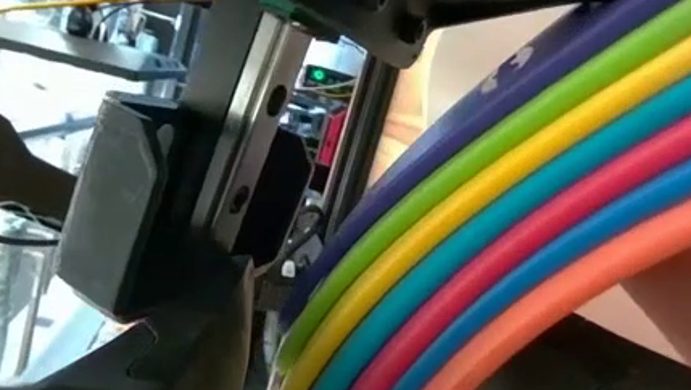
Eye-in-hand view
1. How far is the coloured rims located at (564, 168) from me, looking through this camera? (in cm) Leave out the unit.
7.1
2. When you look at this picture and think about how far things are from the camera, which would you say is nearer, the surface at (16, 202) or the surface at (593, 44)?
surface at (593, 44)
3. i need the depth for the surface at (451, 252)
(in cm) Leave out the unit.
7.6
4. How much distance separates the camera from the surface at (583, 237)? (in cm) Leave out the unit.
6.9
